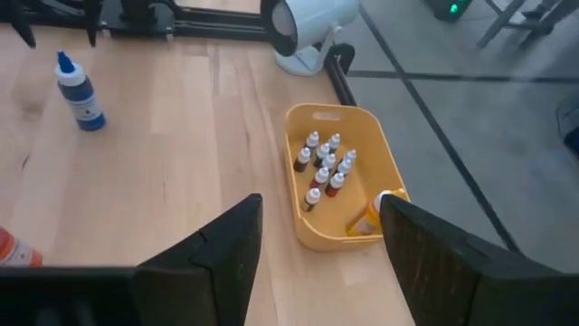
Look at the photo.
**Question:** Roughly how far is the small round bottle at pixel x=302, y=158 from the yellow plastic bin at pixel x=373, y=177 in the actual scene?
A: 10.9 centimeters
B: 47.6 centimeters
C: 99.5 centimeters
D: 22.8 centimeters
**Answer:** A

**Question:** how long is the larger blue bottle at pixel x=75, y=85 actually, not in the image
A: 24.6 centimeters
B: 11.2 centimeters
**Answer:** B

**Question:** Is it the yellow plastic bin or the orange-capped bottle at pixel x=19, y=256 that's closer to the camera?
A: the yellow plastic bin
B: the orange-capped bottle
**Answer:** B

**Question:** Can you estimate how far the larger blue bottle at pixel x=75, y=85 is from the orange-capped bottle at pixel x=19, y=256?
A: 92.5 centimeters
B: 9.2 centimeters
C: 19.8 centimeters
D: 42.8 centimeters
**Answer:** C

